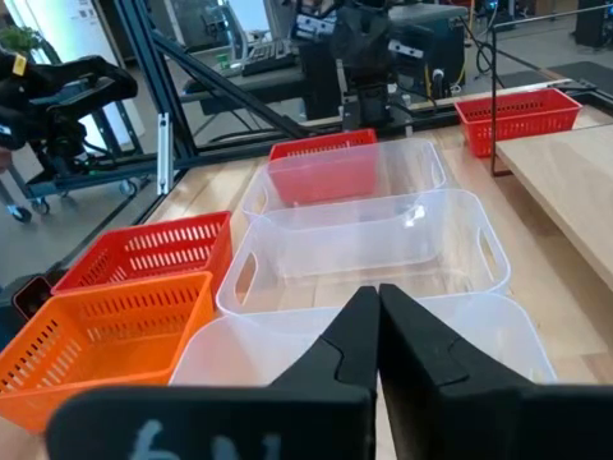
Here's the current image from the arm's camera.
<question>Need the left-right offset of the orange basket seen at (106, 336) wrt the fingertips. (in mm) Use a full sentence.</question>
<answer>To be in line with the orange basket seen at (106, 336), the fingertips should slide 231 mm left.</answer>
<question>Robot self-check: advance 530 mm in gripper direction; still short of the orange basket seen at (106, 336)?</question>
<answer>No.</answer>
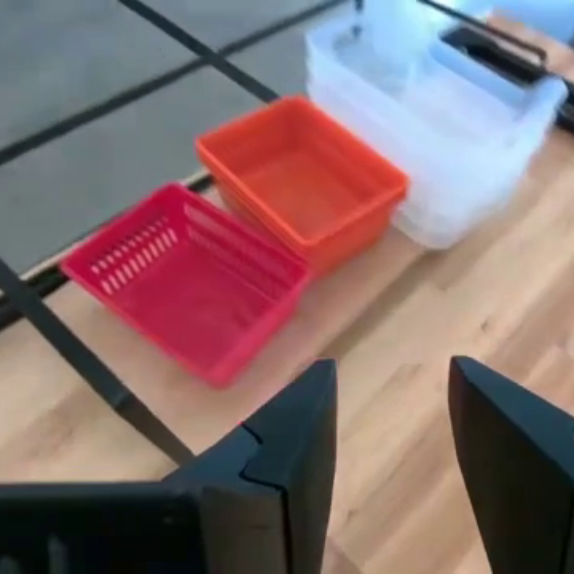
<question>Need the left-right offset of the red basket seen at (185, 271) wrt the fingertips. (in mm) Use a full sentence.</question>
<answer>To be in line with the red basket seen at (185, 271), the fingertips should slide 150 mm left.</answer>
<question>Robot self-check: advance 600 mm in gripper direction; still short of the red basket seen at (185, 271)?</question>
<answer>No.</answer>
